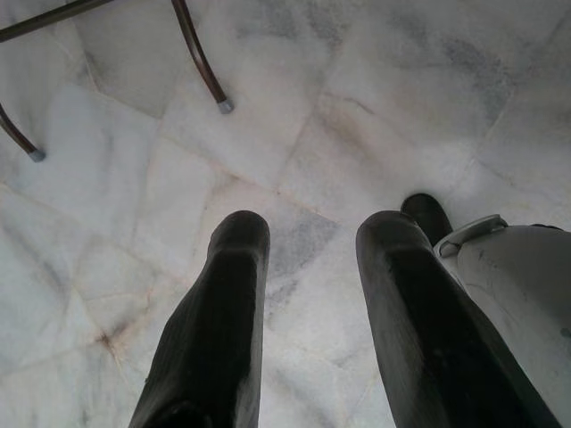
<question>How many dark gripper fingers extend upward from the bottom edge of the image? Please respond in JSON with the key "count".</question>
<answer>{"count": 2}</answer>
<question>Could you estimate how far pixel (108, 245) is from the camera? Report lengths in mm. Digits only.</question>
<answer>740</answer>
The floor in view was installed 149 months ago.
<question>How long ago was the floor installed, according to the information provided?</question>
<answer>The floor was installed 149 months ago.</answer>
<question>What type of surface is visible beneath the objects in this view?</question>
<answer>A marble tile floor</answer>
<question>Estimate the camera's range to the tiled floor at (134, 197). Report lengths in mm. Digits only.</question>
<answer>710</answer>
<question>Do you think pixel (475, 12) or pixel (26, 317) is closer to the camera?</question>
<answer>pixel (475, 12)</answer>
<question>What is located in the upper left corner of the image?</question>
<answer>Thin, bent metal legs</answer>
